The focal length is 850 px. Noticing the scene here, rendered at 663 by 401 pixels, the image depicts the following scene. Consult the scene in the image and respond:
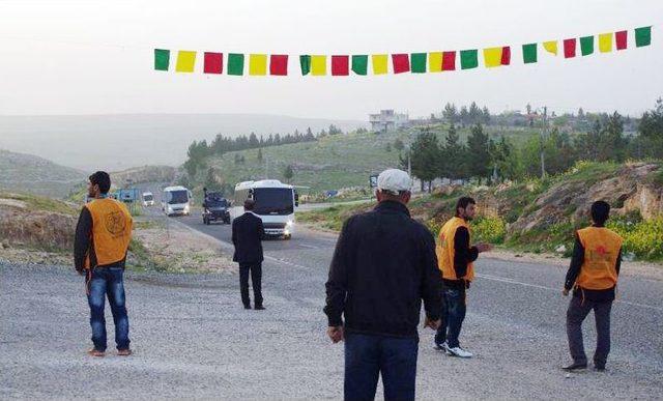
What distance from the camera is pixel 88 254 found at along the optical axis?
344 inches

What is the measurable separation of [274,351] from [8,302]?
581cm

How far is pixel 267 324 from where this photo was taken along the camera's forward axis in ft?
41.1

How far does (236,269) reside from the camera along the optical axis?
23.0 metres

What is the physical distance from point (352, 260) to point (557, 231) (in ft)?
84.5

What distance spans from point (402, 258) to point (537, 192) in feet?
108

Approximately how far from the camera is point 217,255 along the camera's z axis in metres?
28.9

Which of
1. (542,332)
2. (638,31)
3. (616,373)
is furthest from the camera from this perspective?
(638,31)

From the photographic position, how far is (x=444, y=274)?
9289 mm

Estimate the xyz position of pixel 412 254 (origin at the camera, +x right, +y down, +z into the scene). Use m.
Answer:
(0.48, 0.32, 5.07)

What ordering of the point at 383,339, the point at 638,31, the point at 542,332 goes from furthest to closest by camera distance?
the point at 638,31 → the point at 542,332 → the point at 383,339

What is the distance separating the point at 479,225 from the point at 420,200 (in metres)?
10.9

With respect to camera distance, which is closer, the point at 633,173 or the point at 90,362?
the point at 90,362

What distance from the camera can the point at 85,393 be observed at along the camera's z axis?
7.41 m

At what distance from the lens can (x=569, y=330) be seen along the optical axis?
9016mm

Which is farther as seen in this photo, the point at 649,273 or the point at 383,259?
the point at 649,273

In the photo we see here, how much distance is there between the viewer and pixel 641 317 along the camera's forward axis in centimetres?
1292

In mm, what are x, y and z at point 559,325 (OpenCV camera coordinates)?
(3289, 1805, 12242)

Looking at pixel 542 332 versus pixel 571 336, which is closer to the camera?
pixel 571 336

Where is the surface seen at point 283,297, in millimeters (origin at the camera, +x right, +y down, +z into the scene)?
(-928, 1875, 16375)

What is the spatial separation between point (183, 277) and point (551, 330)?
10844 millimetres

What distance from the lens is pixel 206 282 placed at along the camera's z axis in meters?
19.5

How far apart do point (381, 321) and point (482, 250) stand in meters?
4.00
